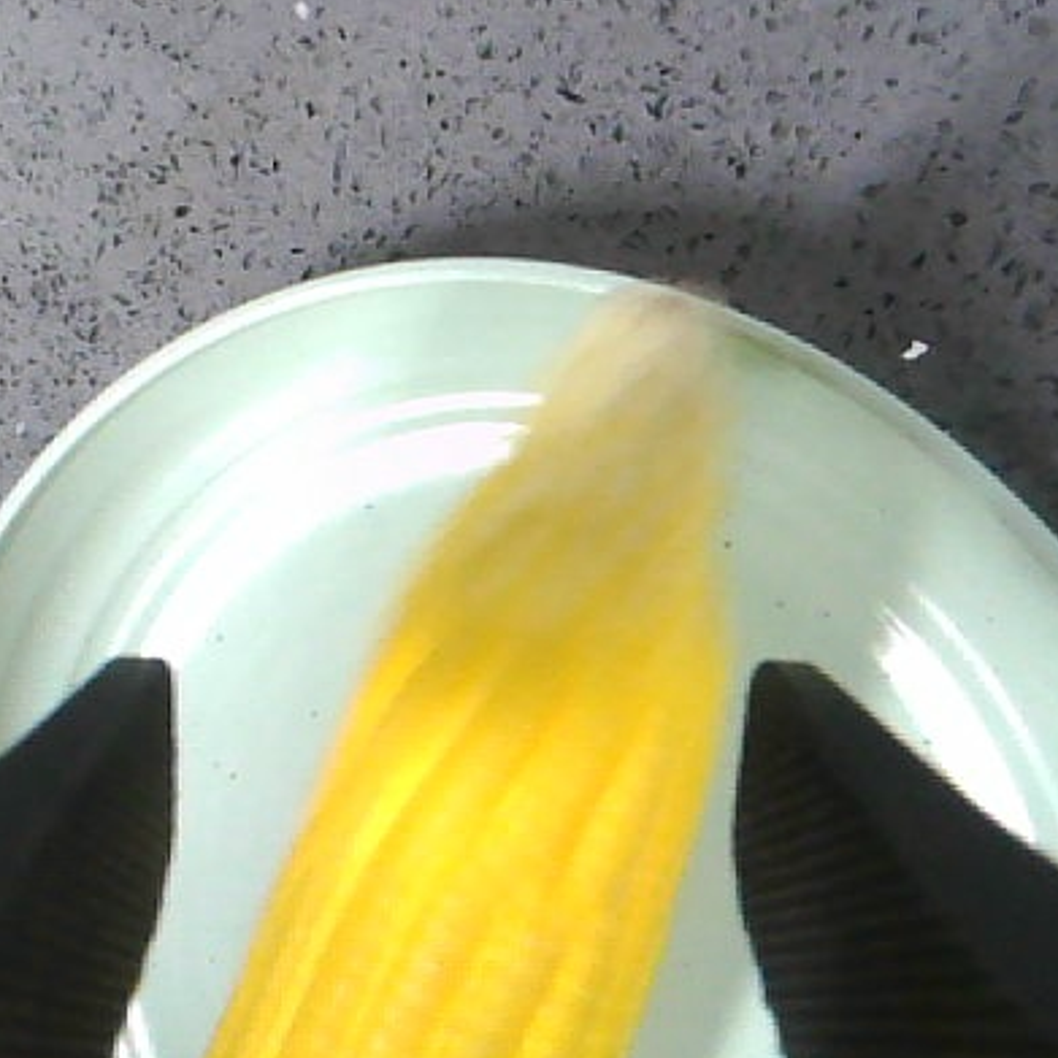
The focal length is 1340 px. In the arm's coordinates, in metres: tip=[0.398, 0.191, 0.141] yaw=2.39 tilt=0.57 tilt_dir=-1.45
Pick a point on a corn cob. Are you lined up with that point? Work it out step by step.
Corn cob: pixel (461, 932)
Going straight down, the gripper lands at: (595, 681)
Error right in the image ≈ -0.014 m
Error up in the image ≈ -0.030 m
Image right, in the arm's axes = (cos(yaw), sin(yaw)) = (cos(2.39), sin(2.39)) = (-0.731, 0.683)
Image up, in the arm's axes = (-sin(yaw), cos(yaw)) = (-0.683, -0.731)
Move = error right * image right + error up * image up = -0.014 * (-0.731, 0.683) + (-0.030) * (-0.683, -0.731) = (0.031, 0.012) m
Target = tip + move = (0.398, 0.191) + (0.031, 0.012) = (0.429, 0.203) m
Length of the move = sqrt(0.031^2 + 0.012^2) = 0.033 m
Lined up (within 0.02 m)? 0.033 >= 0.02, so no
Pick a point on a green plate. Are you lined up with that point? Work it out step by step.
Green plate: pixel (228, 518)
Going straight down, the gripper lands at: (595, 681)
Error right in the image ≈ -0.074 m
Error up in the image ≈ 0.012 m
Image right, in the arm's axes = (cos(yaw), sin(yaw)) = (cos(2.39), sin(2.39)) = (-0.731, 0.683)
Image up, in the arm's axes = (-sin(yaw), cos(yaw)) = (-0.683, -0.731)
Move = error right * image right + error up * image up = -0.074 * (-0.731, 0.683) + 0.012 * (-0.683, -0.731) = (0.046, -0.059) m
Target = tip + move = (0.398, 0.191) + (0.046, -0.059) = (0.444, 0.132) m
Length of the move = sqrt(0.046^2 + (-0.059)^2) = 0.075 m
Lined up (within 0.02 m)? 0.075 >= 0.02, so no
